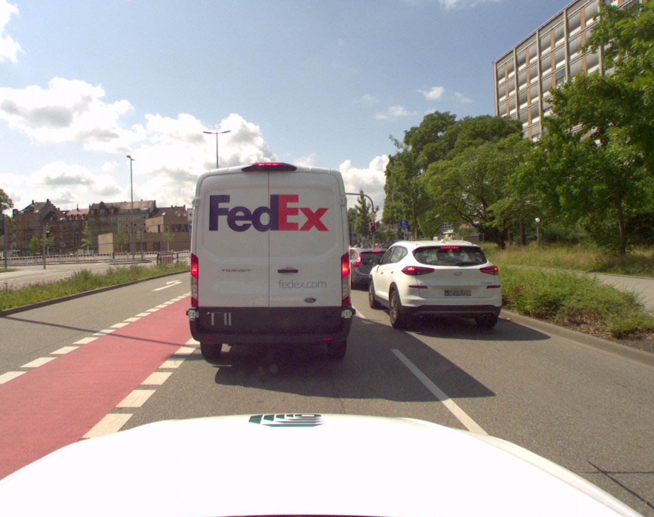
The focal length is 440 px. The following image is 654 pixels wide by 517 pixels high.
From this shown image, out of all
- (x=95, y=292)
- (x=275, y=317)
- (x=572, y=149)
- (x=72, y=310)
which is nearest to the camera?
(x=275, y=317)

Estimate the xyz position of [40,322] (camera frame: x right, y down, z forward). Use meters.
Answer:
(-6.00, 1.33, 8.67)

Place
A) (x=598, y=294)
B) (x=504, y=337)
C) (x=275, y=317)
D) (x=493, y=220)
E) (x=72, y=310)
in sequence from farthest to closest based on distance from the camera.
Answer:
(x=493, y=220)
(x=72, y=310)
(x=598, y=294)
(x=504, y=337)
(x=275, y=317)

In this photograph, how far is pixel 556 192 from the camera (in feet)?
59.3

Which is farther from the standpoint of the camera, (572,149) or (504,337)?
(572,149)

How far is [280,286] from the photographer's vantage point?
5215 millimetres

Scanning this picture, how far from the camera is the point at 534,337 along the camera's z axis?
7739 mm

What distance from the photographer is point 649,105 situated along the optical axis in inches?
245

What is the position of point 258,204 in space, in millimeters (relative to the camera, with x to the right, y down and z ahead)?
(-858, -649, 5310)

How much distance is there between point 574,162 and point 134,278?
61.0 feet

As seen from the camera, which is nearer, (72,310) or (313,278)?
(313,278)

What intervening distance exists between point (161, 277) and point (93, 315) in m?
12.3

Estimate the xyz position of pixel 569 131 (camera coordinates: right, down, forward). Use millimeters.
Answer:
(9484, -5021, 18708)

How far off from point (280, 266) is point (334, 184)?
1198mm

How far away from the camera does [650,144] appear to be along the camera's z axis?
258 inches

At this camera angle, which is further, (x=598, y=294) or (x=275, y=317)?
(x=598, y=294)

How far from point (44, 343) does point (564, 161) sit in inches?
696

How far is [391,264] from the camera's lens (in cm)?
907

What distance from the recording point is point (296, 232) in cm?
528

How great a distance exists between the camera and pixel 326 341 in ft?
17.0

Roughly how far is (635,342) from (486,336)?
195 centimetres

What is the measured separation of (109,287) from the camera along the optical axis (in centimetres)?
1530

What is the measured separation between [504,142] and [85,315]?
29162mm
